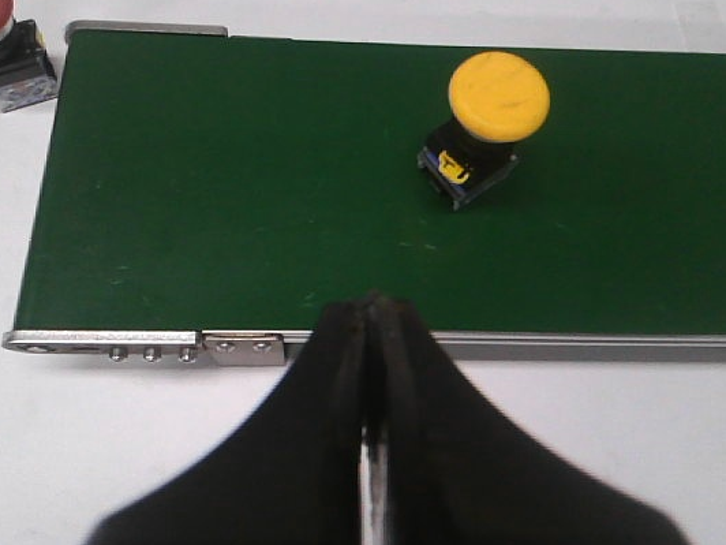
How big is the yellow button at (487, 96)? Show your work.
Actual size ≈ 3.7 cm
Edge pixels: (449, 96), (549, 96)
Apparent size = 549 - 449 = 100 px
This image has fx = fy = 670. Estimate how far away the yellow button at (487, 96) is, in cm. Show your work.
Depth = focal length × actual size / apparent size = 670 × 3.7 / 100 = 24.8 cm
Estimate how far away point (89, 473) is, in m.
0.32
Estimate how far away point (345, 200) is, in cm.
31.0
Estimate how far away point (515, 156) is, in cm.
31.8
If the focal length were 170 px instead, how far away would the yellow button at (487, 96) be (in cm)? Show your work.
Depth = focal length × actual size / apparent size = 170 × 3.7 / 100 = 6.3 cm
